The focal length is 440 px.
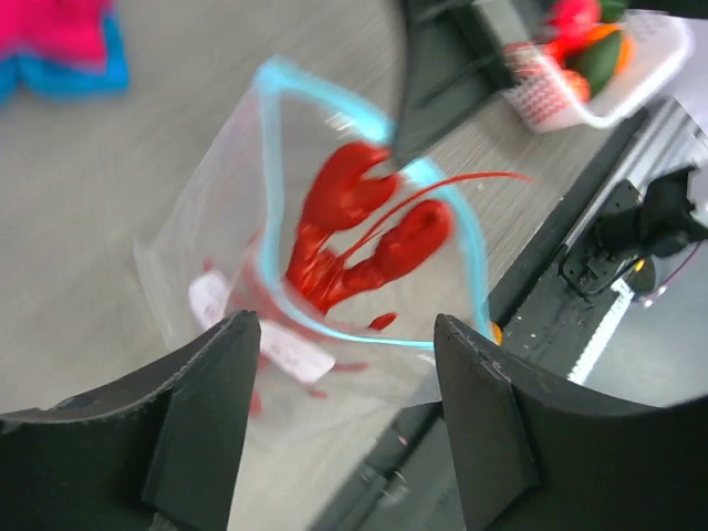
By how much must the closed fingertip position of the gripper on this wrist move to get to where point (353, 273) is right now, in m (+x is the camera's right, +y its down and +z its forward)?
(0.002, -0.014, 0.164)

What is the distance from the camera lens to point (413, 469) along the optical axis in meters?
0.46

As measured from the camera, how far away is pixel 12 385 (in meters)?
0.37

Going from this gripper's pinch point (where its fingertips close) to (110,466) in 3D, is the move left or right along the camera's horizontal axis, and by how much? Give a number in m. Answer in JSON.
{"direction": "left", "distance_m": 0.029}

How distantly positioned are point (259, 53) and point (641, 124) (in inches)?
23.45

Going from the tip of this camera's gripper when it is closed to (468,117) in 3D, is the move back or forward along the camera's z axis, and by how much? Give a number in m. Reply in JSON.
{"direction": "forward", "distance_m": 0.115}

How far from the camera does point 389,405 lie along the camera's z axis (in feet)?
1.52

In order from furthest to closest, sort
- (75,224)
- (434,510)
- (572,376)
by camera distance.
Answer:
1. (572,376)
2. (434,510)
3. (75,224)

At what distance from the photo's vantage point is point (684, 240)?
18.66 inches

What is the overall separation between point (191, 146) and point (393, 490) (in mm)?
417

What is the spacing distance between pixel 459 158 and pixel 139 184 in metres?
0.38

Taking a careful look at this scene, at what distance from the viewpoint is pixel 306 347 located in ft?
1.01

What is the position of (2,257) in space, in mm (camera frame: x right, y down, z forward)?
(-315, -10, 384)

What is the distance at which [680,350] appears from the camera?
602 mm

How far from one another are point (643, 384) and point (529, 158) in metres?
0.34

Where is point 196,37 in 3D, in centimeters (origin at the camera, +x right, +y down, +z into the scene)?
(-17.8, -25.8, 48.1)

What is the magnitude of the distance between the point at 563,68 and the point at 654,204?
0.747ft

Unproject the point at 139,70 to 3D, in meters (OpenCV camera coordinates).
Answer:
(-0.228, -0.209, 0.455)

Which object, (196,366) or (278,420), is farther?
(278,420)

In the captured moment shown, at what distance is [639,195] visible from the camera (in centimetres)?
62.4

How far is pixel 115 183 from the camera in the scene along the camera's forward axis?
425mm

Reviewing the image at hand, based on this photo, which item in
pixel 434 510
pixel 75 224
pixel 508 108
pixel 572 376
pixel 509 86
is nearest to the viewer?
pixel 509 86

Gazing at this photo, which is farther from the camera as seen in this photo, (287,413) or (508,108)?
(508,108)

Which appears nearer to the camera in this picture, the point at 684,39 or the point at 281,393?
the point at 281,393

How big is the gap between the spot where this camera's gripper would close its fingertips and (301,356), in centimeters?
17.2

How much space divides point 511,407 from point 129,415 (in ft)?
0.21

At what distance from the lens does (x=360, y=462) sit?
444mm
